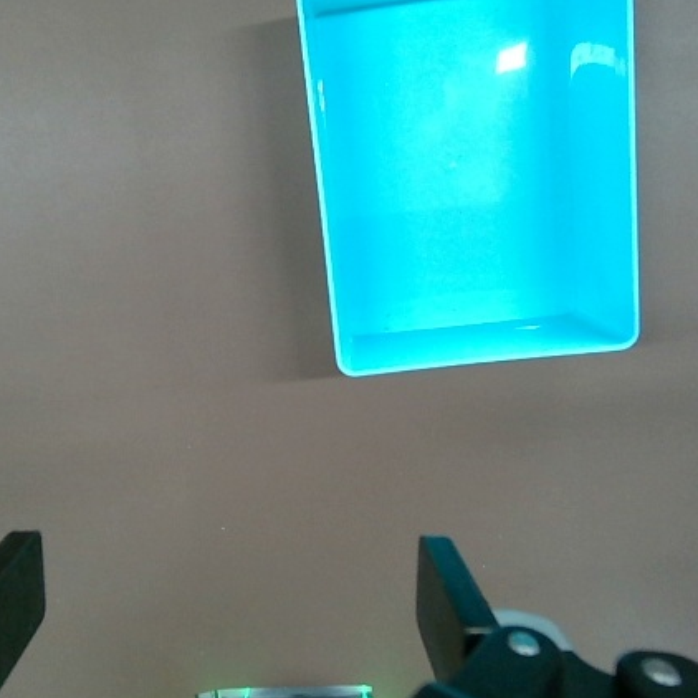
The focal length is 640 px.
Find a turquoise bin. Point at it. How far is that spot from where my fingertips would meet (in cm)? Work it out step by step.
Where the fingertips would meet: pixel (236, 551), depth ≈ 16.4 cm
Turquoise bin: pixel (470, 58), depth ≈ 56.7 cm
Ahead = object depth - fingertip depth = 56.7 - 16.4 = 40.3 cm
Right of the fingertips ≈ 18.2 cm
Down from the fingertips ≈ -29.1 cm
Distance = √(ahead² + right² + down²) = √(40.3² + 18.2² + (-29.1)²) = 52.9 cm
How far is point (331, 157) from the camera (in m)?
0.594
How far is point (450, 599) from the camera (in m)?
0.119
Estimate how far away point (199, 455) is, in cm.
66.0
